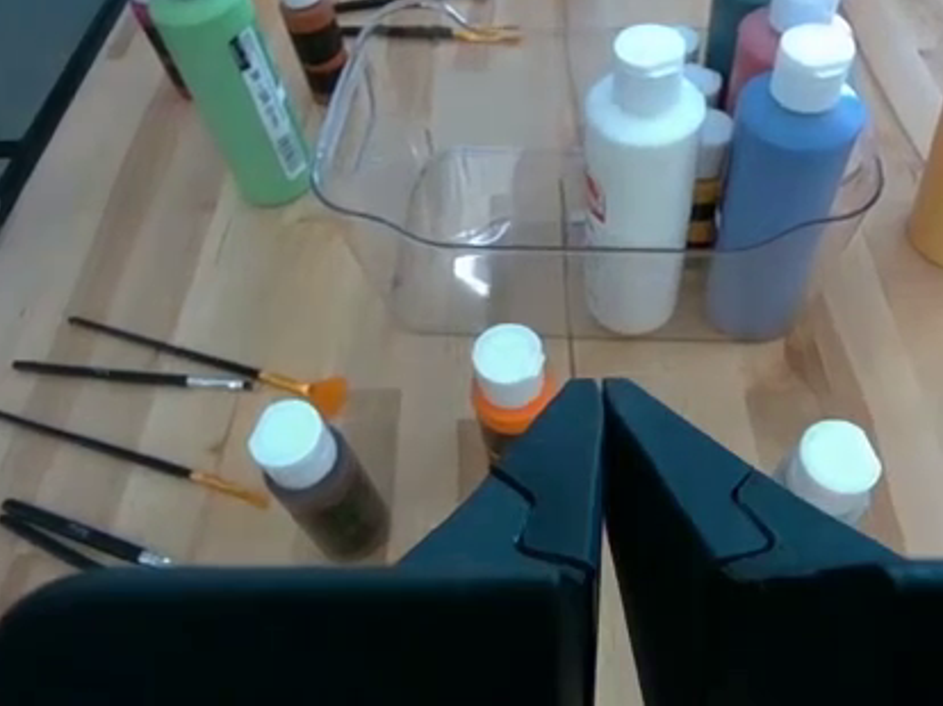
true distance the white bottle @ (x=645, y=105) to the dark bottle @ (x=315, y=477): 7.3 inches.
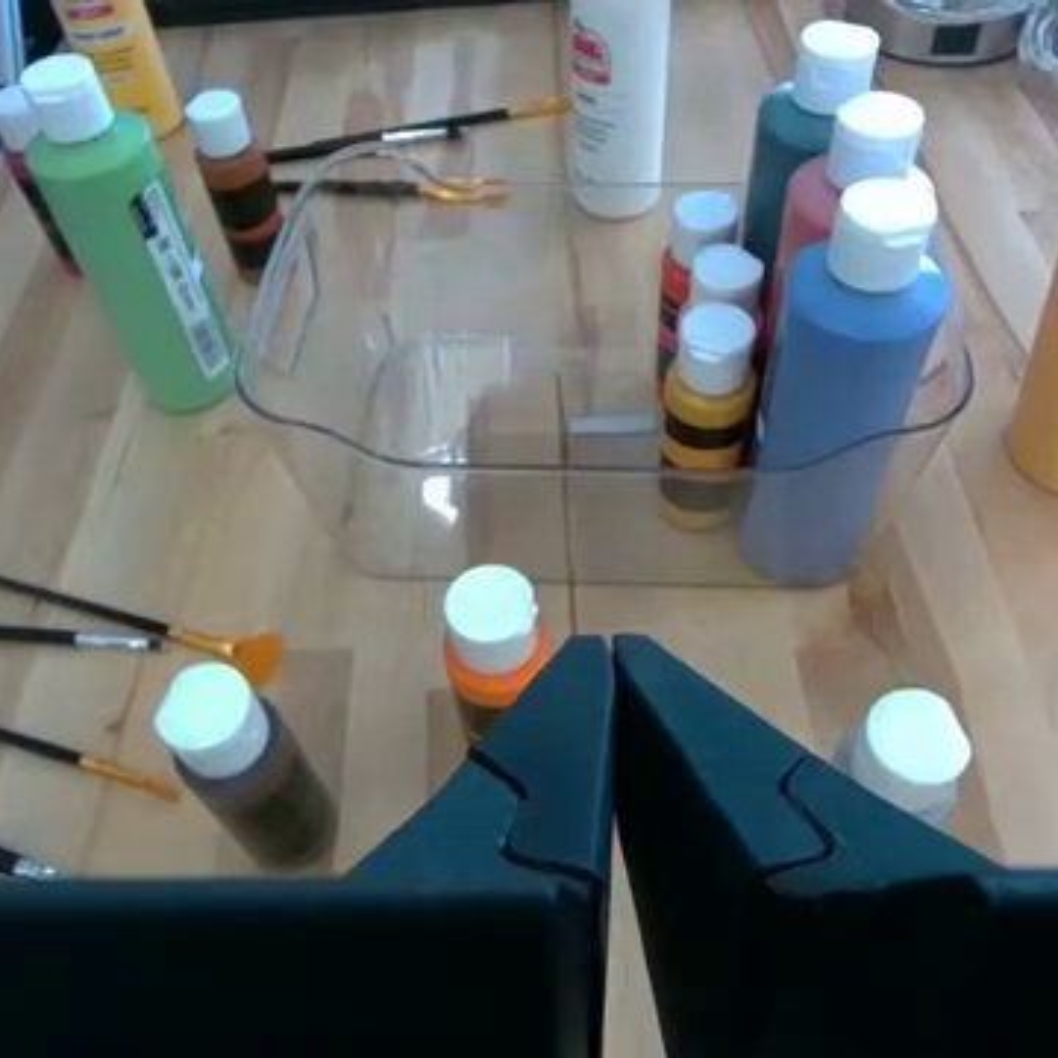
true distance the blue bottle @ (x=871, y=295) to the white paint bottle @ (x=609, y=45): 10.3 inches.
